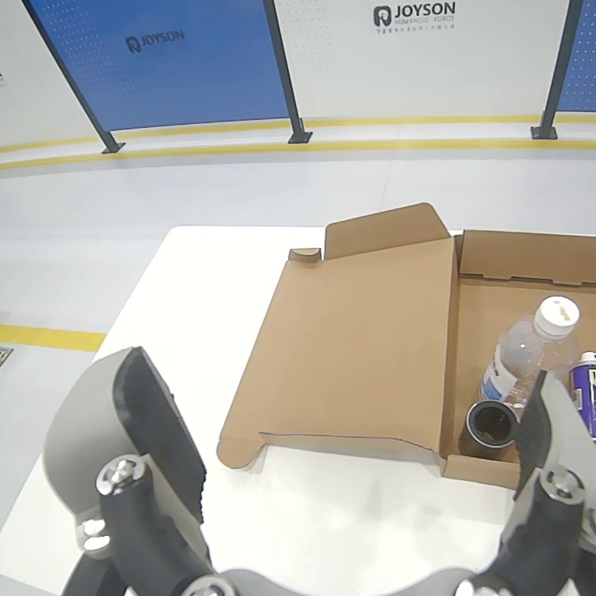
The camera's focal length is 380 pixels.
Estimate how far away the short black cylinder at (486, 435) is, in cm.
38.0
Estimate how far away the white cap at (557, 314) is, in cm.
30.4
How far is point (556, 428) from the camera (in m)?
0.100
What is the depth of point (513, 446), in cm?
42.3
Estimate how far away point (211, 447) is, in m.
0.469
